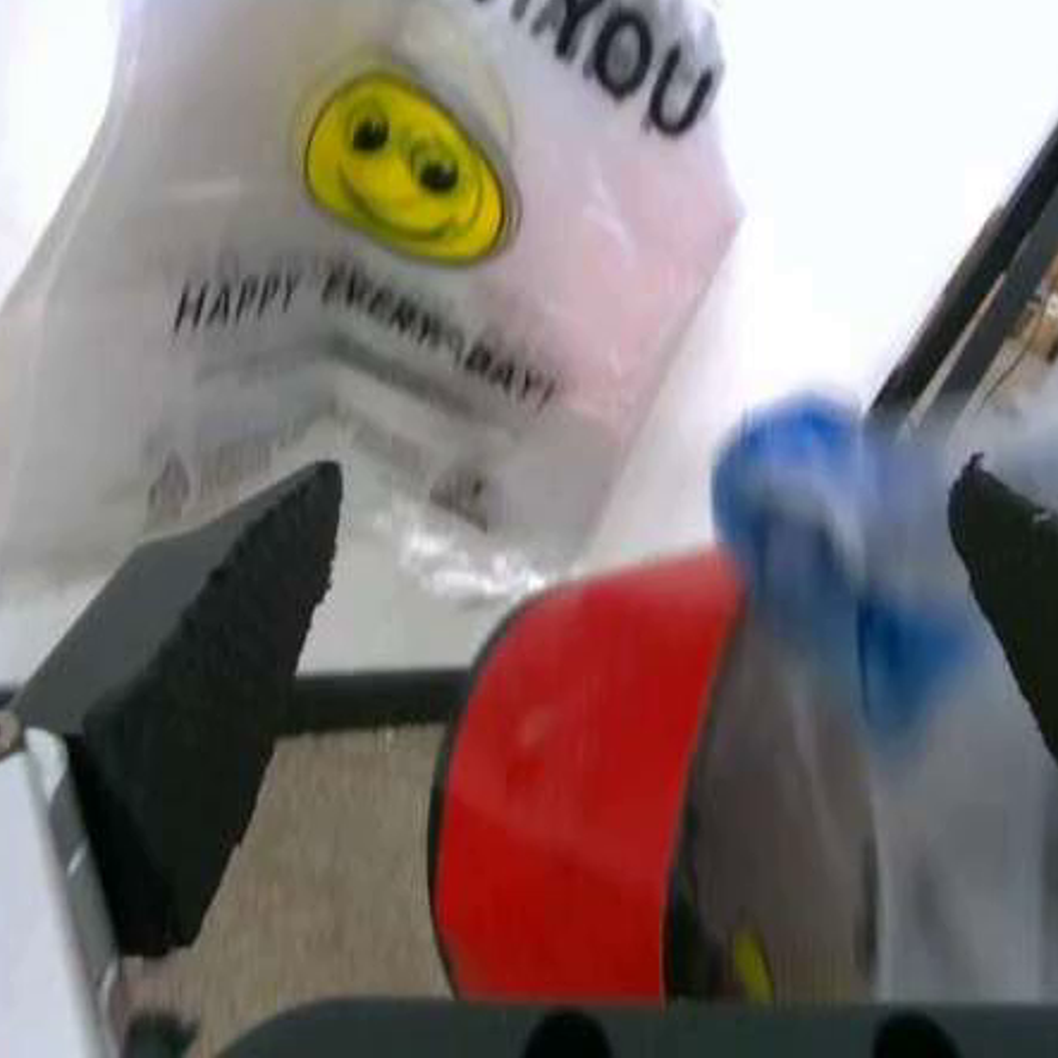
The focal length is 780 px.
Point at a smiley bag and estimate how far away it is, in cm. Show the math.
Location: (400, 211)
Edge pixels: (52, 225), (720, 259)
Apparent size = sqrt((720 - 52)**2 + (259 - 225)**2) = 669 px
Real size ~ 29.6 cm
Depth = focal length * real size / apparent size = 780 * 29.6 / 669 = 34.5 cm
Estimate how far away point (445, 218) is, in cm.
38.5
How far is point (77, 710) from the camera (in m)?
0.07
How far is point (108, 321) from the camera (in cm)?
28.0
